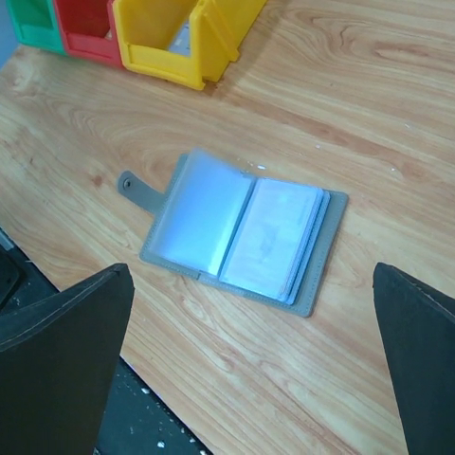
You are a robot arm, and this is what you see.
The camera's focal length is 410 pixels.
[request] How far are the tips of the gripper jaws from the card holder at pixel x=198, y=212?
[1] 28.5 cm
[2] 20.0 cm
[reply] 2
[request] Left or right of the gripper: the yellow bin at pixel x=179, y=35?
[1] right
[2] left
[reply] 2
[request] How far to go forward till I'm level with the yellow bin?
[1] 19.2 cm
[2] 39.4 cm
[reply] 2
